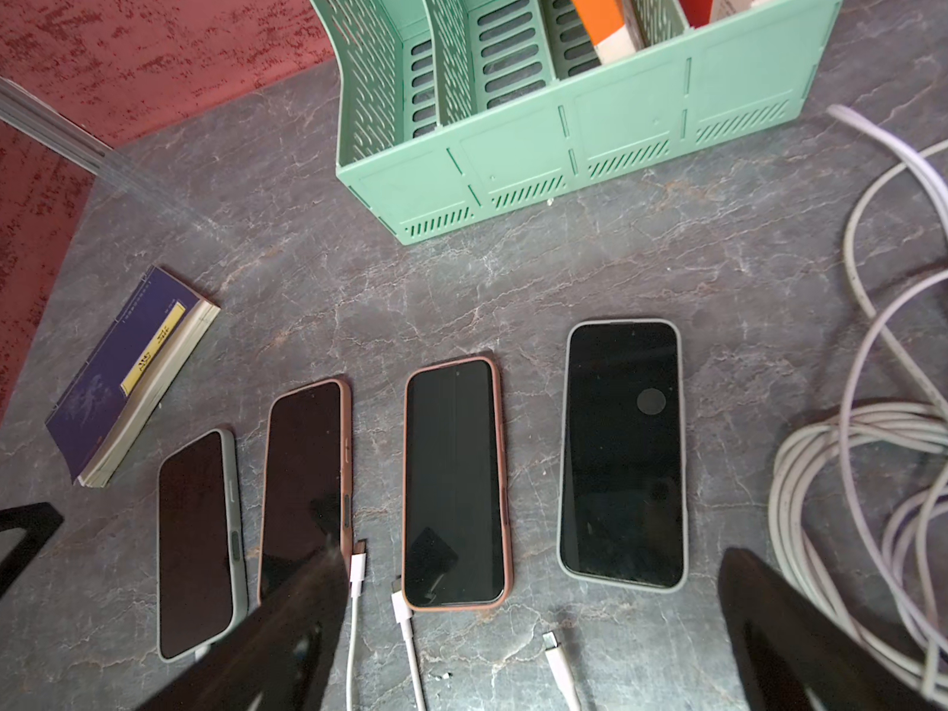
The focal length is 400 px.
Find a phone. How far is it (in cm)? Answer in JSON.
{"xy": [623, 512], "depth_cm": 23.7}
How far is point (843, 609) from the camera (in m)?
0.19
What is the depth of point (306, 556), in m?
0.29
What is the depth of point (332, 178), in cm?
42.7
